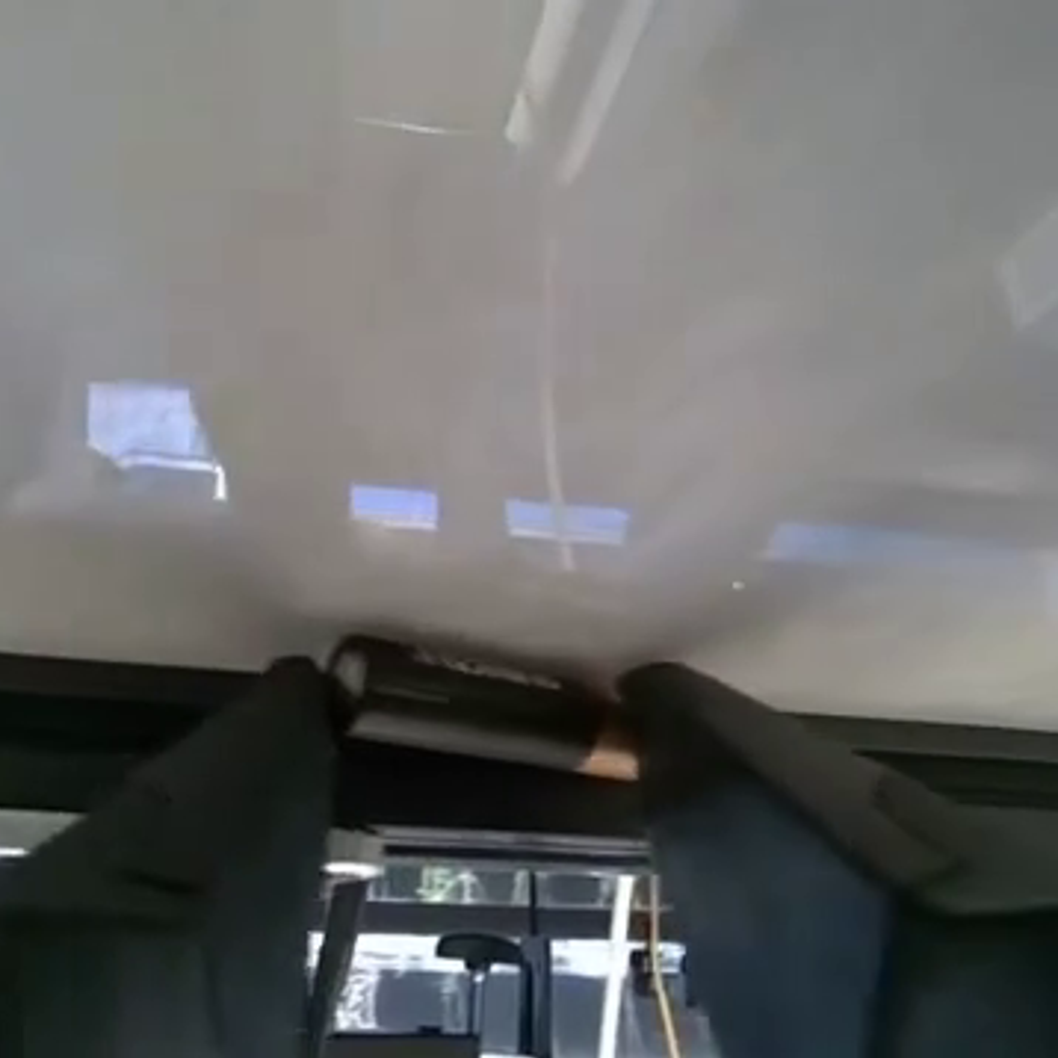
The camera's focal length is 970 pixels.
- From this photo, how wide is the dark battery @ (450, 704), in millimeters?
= 10
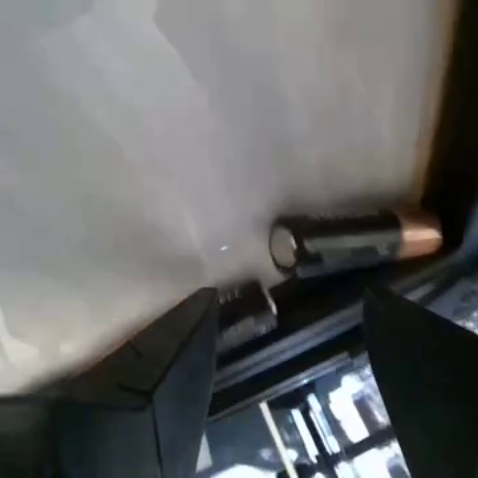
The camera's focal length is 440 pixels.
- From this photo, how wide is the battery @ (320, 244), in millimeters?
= 13
